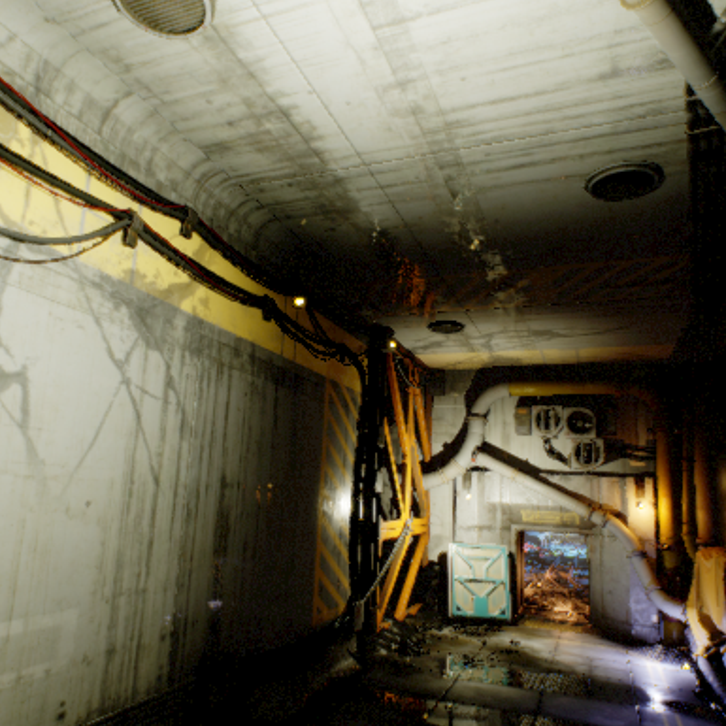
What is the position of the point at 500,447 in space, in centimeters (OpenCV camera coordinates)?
(401, 251, 1781)

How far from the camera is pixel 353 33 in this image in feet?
17.2

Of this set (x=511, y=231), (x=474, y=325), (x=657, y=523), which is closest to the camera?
(x=511, y=231)

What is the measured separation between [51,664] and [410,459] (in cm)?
1173

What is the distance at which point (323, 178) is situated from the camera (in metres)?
7.67

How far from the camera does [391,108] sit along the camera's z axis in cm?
625

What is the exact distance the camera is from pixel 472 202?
8.17m

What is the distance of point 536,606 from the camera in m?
18.5

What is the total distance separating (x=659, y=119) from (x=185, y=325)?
566 centimetres

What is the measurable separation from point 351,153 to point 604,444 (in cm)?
1272

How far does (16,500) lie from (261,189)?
4.84m

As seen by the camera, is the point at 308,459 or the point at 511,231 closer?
the point at 511,231

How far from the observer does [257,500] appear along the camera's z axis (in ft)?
28.9

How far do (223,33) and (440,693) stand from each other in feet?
33.3

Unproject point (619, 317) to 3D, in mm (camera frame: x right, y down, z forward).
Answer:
(5354, -930, 12892)

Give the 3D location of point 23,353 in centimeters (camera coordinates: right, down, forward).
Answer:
(-300, -8, 522)

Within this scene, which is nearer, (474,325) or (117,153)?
(117,153)

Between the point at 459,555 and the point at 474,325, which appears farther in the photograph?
the point at 459,555

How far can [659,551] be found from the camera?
15860 millimetres

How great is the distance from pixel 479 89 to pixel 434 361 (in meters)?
12.1

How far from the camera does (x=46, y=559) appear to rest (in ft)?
17.5

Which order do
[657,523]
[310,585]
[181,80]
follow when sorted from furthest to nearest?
[657,523]
[310,585]
[181,80]

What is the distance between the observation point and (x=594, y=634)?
15567 mm
